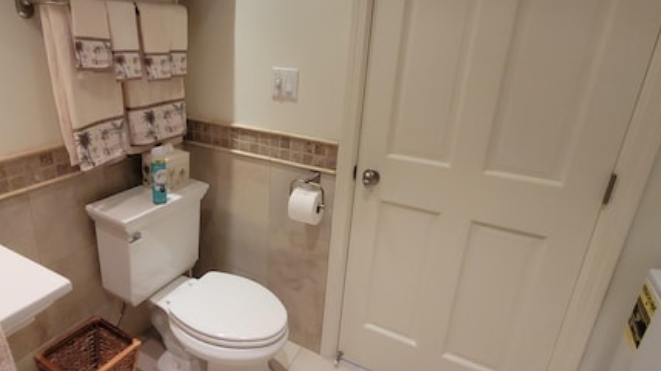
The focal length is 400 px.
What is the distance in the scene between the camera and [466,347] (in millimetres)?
1638

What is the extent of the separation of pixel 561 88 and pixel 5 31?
1.62 m

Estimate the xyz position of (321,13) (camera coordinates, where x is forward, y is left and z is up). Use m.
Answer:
(1.39, 0.04, 0.61)

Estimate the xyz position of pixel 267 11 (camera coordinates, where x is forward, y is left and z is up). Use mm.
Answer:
(1455, 243, 656)

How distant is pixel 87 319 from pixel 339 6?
60.8 inches

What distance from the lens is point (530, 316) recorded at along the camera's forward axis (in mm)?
1511

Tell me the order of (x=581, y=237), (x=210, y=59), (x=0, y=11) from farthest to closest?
(x=210, y=59), (x=581, y=237), (x=0, y=11)

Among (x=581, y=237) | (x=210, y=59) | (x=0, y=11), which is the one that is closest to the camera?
(x=0, y=11)

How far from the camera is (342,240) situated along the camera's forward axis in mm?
1635

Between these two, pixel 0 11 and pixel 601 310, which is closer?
pixel 0 11

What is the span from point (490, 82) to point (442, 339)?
0.97 metres

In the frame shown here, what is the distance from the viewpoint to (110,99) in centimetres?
125

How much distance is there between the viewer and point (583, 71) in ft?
4.01

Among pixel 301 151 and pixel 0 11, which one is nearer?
pixel 0 11

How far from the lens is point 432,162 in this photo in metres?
1.44

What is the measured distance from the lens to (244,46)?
1.53 metres

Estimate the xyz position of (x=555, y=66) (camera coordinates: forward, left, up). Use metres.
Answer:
(1.23, -0.63, 0.34)

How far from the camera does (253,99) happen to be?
159 centimetres

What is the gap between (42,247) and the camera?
128 cm

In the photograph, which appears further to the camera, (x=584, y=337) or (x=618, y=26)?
(x=584, y=337)

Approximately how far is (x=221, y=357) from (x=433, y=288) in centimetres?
80

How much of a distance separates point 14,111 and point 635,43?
1771 mm

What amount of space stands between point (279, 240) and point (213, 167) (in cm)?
44
